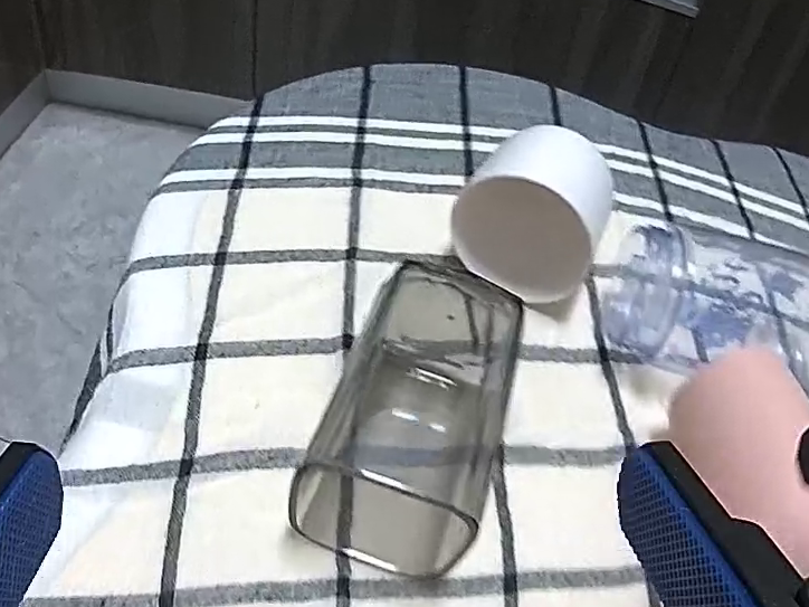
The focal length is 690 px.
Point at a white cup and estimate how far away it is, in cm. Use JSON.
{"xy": [532, 211], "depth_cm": 28.4}
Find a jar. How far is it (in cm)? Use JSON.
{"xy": [750, 302], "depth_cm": 26.1}
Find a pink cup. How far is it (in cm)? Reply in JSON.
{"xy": [750, 447], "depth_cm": 20.8}
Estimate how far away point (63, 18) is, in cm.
100.5
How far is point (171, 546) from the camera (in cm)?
22.1
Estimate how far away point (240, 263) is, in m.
0.316
